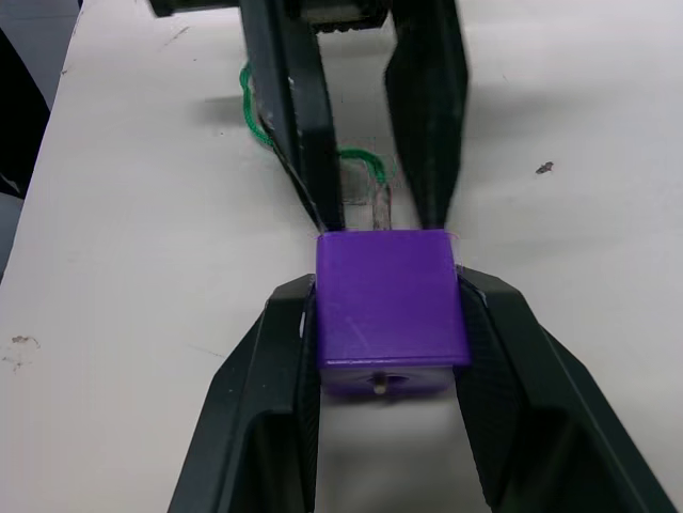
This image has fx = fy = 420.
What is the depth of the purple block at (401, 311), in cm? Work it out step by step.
Actual size ≈ 2.7 cm
Edges: (318, 314), (461, 310)
Apparent size = √((461 - 318)² + (314 - 310)²) = 143 px
Depth = focal length · actual size / apparent size = 420 · 2.7 / 143 = 7.9 cm
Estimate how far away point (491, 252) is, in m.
0.106
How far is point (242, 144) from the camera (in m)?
0.128
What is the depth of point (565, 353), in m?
0.064
